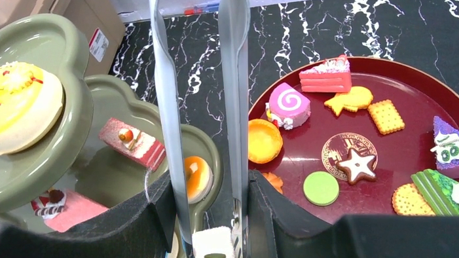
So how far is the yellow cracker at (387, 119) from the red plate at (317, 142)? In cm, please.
9.5 cm
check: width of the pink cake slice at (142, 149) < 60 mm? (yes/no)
Yes
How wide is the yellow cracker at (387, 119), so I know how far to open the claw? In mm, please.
35 mm
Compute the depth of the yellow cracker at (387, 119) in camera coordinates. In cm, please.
38.0 cm
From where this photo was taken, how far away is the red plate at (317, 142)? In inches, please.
15.8 in
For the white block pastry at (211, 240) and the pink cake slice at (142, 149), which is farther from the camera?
The pink cake slice
